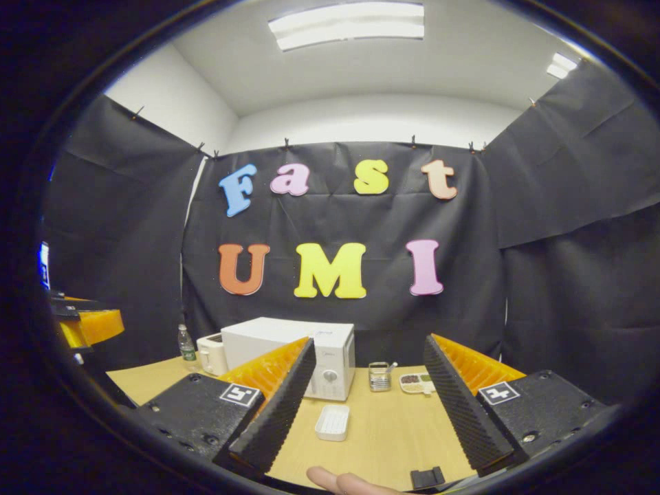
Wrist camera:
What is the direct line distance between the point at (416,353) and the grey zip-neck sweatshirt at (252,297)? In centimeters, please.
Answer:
The camera can't see the grey zip-neck sweatshirt from here.
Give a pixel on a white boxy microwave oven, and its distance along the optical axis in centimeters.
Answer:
(334,359), 57 centimetres
